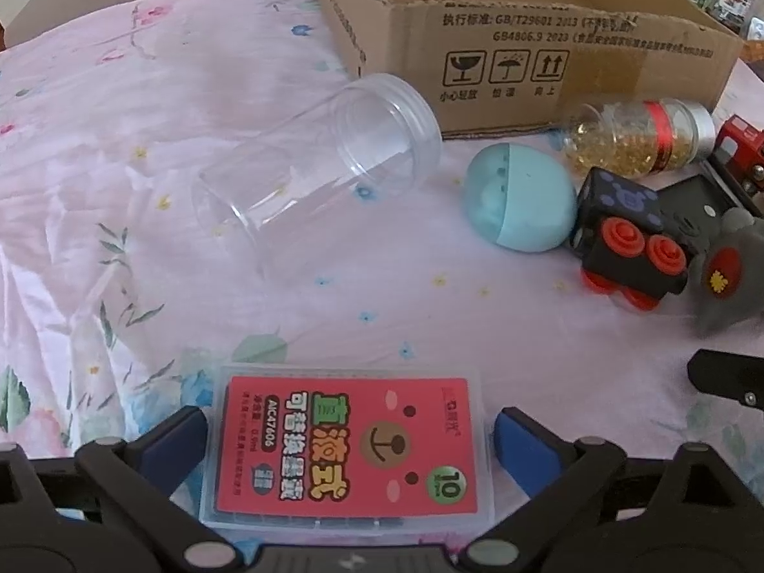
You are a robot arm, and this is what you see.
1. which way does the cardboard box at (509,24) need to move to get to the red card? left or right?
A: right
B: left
B
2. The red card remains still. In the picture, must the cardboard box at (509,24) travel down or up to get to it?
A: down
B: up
A
